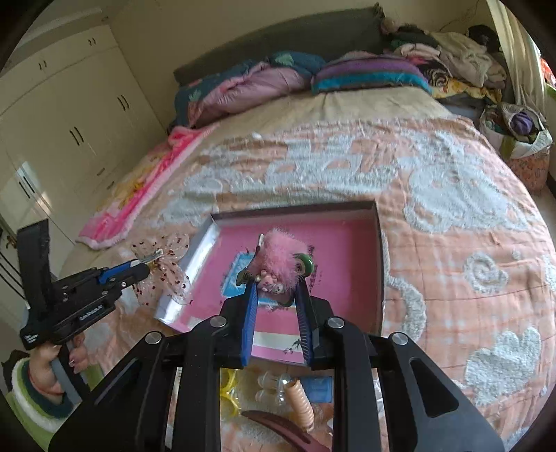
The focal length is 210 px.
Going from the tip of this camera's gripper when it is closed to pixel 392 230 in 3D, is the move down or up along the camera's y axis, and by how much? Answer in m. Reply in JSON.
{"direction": "up", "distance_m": 0.034}

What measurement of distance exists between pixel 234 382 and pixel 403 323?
0.693 ft

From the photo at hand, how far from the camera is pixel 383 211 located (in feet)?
1.020

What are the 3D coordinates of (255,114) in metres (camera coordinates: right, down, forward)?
(-0.113, -0.615, 1.032)

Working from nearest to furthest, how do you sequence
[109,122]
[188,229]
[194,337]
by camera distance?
[194,337] → [188,229] → [109,122]

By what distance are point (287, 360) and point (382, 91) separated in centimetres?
106.8

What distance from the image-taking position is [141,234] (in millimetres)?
543

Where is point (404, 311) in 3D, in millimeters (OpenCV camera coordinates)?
(147, 95, 200)

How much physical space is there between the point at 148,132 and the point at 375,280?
3.023 meters

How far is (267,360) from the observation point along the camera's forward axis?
18.9 centimetres

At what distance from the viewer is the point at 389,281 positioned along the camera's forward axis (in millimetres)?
233

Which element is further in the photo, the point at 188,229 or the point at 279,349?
the point at 188,229

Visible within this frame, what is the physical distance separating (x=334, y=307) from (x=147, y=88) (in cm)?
314.2

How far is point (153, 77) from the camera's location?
1844 millimetres

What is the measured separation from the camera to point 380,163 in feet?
1.312

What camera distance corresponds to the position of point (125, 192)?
90.9 centimetres

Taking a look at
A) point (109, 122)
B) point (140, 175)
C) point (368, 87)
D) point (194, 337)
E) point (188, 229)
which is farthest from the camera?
point (109, 122)

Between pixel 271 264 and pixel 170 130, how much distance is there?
169.1 centimetres

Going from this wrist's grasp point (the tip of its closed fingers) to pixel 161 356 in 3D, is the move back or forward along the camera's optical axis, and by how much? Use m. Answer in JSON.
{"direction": "back", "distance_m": 0.074}

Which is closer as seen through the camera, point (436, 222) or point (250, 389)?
point (250, 389)

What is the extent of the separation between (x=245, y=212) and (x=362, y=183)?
22.7cm

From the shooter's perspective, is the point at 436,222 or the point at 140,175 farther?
the point at 140,175

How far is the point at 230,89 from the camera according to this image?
42.20 inches

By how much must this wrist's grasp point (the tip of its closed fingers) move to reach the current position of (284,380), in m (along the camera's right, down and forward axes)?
(0.007, 0.122, 0.052)

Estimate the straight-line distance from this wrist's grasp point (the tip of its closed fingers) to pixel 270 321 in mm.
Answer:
148

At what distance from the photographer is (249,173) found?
0.537 meters

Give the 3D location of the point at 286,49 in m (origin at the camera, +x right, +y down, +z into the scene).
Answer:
(0.087, -1.553, 1.364)
